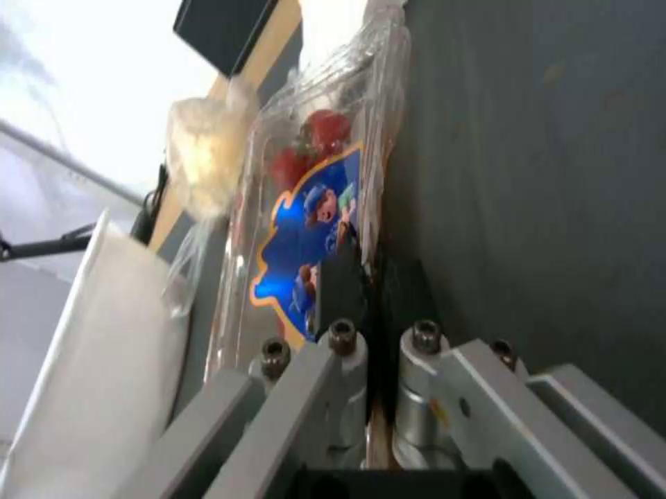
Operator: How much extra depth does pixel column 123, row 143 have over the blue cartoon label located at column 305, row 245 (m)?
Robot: 0.639 m
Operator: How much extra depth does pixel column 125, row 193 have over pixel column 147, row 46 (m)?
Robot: 0.262 m
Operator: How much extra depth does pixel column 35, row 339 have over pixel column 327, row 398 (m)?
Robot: 0.903 m
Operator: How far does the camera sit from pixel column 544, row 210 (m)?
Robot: 0.101 m
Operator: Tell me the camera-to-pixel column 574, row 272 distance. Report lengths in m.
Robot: 0.090 m
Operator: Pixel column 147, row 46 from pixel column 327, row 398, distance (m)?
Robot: 0.734 m
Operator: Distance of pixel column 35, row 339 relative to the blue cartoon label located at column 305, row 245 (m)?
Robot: 1.212 m
